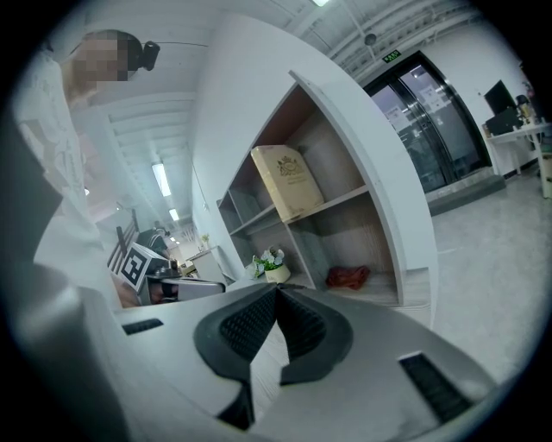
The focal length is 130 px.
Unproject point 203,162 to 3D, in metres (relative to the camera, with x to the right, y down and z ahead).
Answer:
(-0.875, -0.669, 1.366)

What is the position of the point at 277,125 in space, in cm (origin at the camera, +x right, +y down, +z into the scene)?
(0.3, -28.1, 34.4)

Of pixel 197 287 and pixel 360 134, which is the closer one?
pixel 197 287

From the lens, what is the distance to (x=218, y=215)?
146.4 cm

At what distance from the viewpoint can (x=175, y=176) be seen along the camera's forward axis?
92.87 inches

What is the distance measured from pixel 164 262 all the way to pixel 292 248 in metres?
0.523

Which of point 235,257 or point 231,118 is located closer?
point 231,118

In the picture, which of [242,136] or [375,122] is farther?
[242,136]

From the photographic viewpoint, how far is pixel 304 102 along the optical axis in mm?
278

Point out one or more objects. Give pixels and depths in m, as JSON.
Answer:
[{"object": "book", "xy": [287, 183], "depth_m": 0.357}]

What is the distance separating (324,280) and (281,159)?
43.2 cm

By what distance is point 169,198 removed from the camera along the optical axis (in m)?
2.839

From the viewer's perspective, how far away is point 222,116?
0.752 m

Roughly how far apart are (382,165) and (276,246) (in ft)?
2.000

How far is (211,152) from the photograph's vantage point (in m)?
1.064

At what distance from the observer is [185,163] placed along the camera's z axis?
221.5 cm

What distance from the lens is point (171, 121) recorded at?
127.8 cm

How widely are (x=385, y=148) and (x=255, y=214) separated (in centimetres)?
61.7
